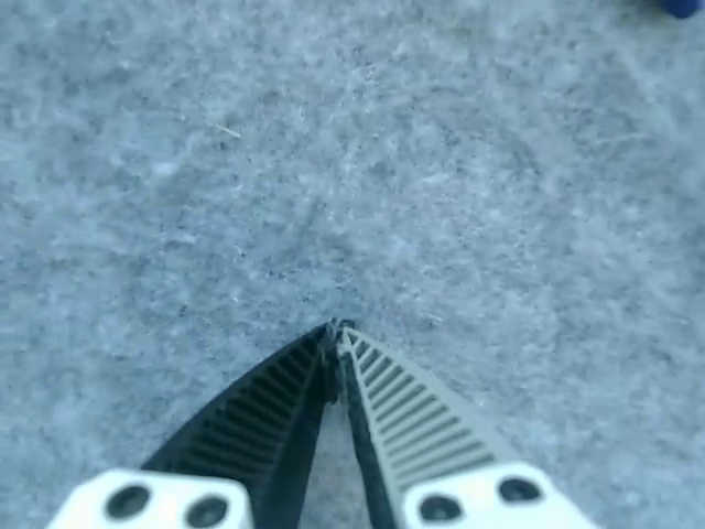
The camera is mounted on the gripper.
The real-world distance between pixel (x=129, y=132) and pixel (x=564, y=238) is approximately 122mm.
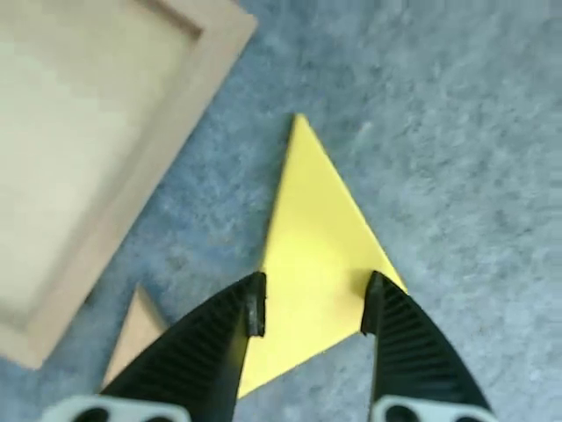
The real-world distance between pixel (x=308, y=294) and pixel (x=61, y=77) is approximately 92mm.
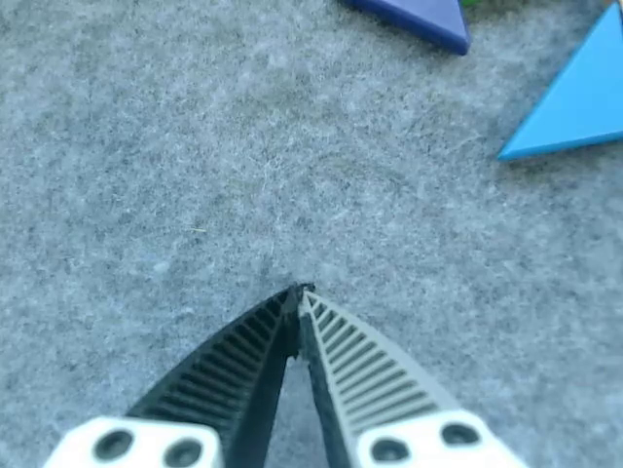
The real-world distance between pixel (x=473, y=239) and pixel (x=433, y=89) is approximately 47mm.
